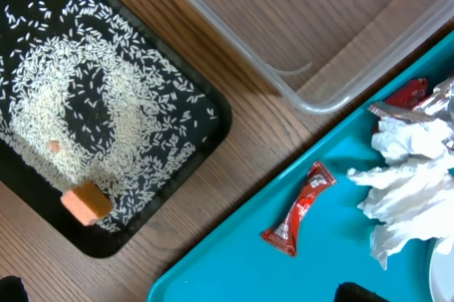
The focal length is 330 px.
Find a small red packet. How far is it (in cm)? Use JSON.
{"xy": [280, 237], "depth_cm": 29.1}
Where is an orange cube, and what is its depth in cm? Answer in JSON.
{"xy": [85, 200], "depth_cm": 28.9}
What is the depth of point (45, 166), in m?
0.323
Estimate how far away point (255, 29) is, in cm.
27.5
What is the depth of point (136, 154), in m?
0.310
